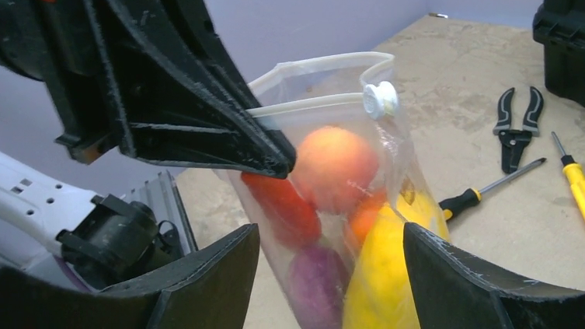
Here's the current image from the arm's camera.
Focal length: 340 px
Query: Forward distance along the gripper's axis, fingertips to the red pepper in centimetres? Round it.
Result: 3 cm.
Query: Based on this wrist cam shot, is the red pepper left of where the TCP is now? Reply YES or NO.
Result: YES
